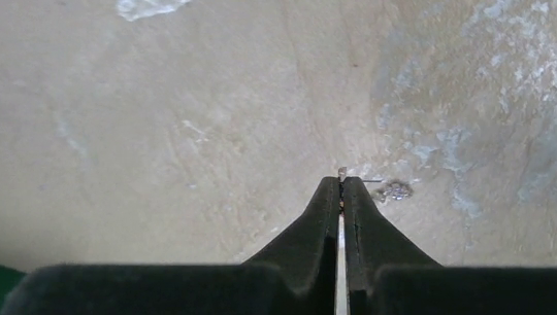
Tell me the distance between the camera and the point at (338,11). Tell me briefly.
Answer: Depth: 16.5 cm.
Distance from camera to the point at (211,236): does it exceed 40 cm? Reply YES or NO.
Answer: NO
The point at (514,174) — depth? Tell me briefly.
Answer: It's roughly 16.8 cm from the lens.
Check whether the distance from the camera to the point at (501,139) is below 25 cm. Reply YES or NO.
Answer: YES
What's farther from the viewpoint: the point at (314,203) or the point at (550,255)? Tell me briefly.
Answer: The point at (550,255) is the farther one.
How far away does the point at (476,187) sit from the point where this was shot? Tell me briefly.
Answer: Looks like 17.5 cm.
